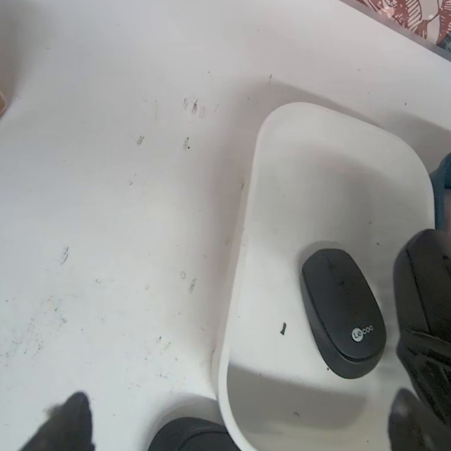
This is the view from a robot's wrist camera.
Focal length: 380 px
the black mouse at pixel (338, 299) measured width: 5.9 centimetres.
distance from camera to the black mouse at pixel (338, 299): 31.3 centimetres.
